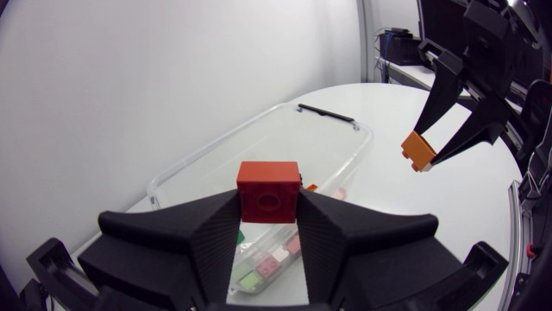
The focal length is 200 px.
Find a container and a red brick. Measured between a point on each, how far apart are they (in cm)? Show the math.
Container: pixel (346, 137), depth ≈ 27.8 cm
Red brick: pixel (268, 192), depth ≈ 9.3 cm
Difference across the image ≈ 12.1 cm
Depth difference = 27.8 − 9.3 = 18.5 cm
Straight-line distance = √(difference across the image² + depth difference²) = √(12.1² + 18.5²) = 22.1 cm
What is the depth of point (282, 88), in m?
0.771
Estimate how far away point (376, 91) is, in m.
0.750
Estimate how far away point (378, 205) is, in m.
0.329
